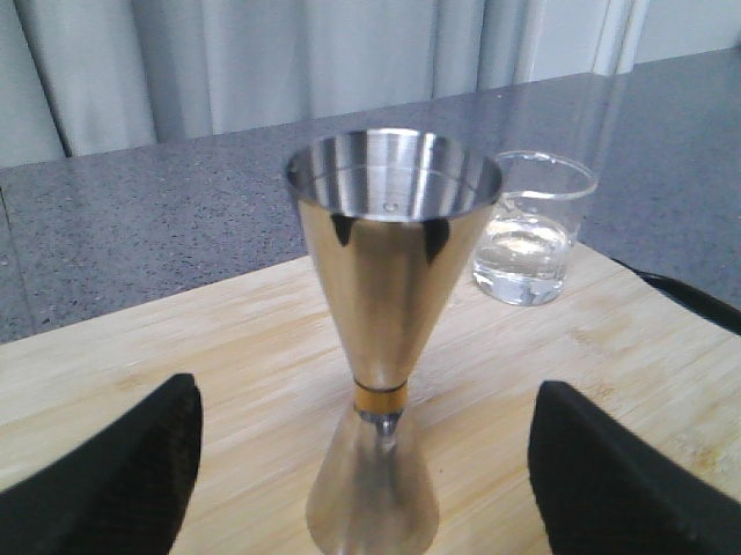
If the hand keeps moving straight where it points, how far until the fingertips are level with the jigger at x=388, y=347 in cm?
About 1.9 centimeters

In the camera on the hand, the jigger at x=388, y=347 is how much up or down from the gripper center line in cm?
0.5 centimeters up

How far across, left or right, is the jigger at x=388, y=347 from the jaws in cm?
0.5 centimeters to the right

